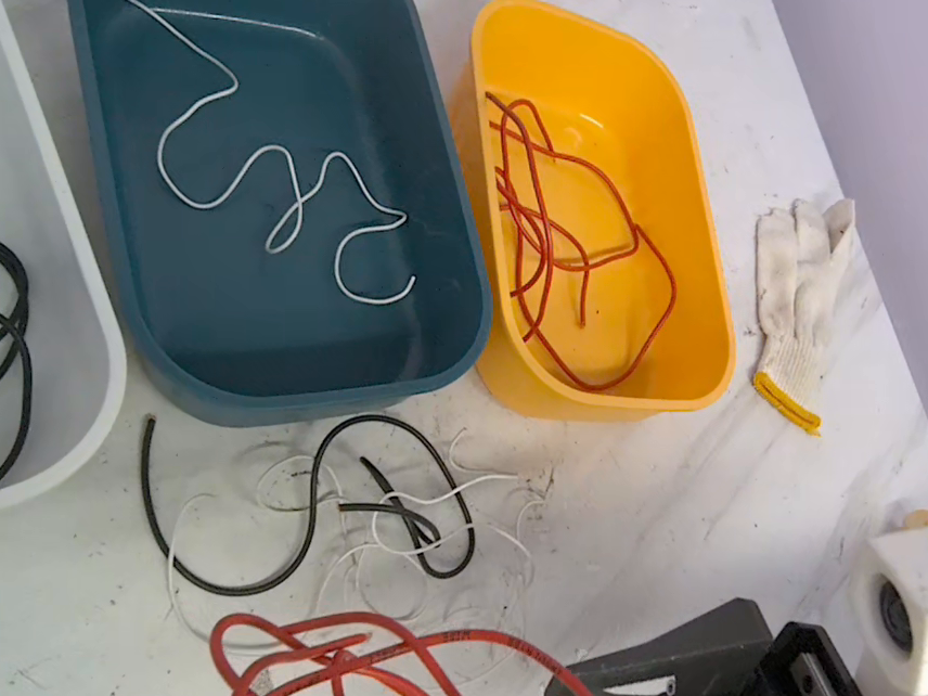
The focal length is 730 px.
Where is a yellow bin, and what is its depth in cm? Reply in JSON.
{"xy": [595, 80], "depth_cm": 50.4}
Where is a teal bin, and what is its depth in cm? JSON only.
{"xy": [255, 343], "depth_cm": 36.6}
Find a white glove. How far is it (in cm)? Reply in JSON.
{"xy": [804, 243], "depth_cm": 61.1}
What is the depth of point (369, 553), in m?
0.37
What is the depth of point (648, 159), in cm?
51.7
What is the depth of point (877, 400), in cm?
62.8
